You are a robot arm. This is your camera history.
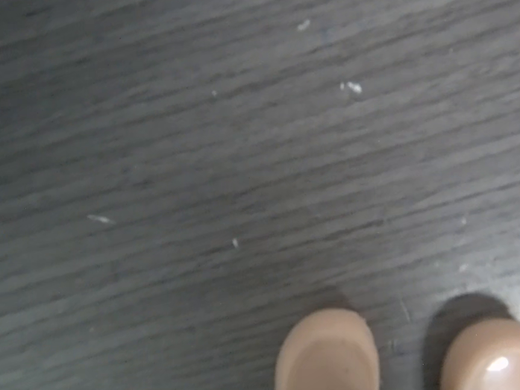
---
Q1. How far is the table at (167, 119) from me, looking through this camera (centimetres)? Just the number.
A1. 8.6

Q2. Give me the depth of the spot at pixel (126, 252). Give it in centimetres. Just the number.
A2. 9.2

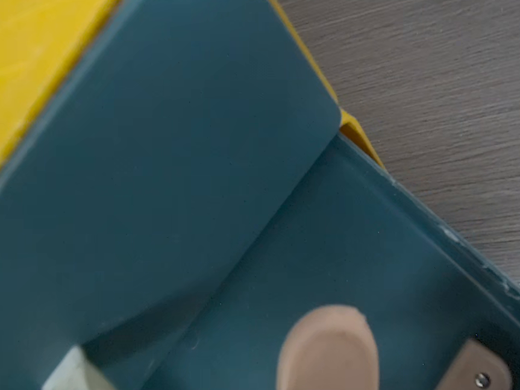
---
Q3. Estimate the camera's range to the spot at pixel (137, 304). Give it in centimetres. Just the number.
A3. 10.5

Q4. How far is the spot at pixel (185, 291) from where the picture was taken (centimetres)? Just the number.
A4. 11.4

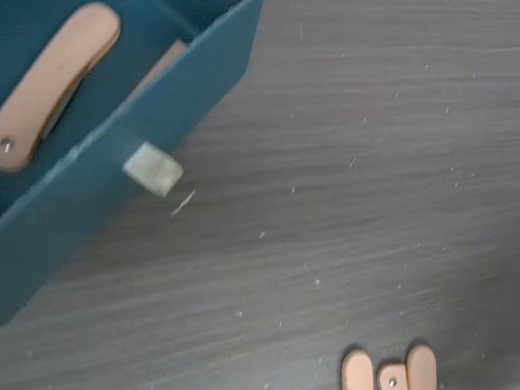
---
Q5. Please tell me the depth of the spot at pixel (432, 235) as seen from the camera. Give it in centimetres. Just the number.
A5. 33.2

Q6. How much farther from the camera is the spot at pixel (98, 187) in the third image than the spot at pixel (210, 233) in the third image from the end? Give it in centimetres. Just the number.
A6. 10.4

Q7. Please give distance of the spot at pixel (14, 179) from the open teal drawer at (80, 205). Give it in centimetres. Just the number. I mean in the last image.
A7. 5.8

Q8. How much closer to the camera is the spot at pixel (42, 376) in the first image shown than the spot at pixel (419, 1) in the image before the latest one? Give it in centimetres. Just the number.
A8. 19.4

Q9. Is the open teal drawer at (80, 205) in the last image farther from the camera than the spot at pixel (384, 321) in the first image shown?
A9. Yes.

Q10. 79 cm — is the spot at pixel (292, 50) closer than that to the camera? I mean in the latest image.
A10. Yes.

